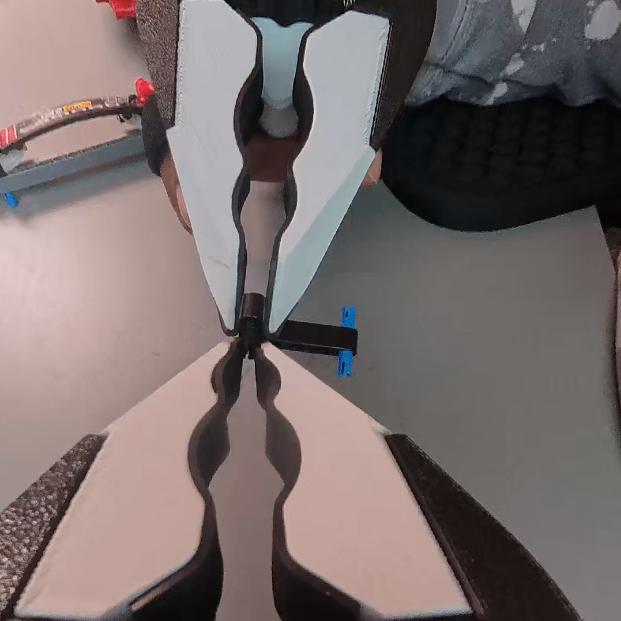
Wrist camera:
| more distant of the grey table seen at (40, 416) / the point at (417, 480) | the grey table seen at (40, 416) |
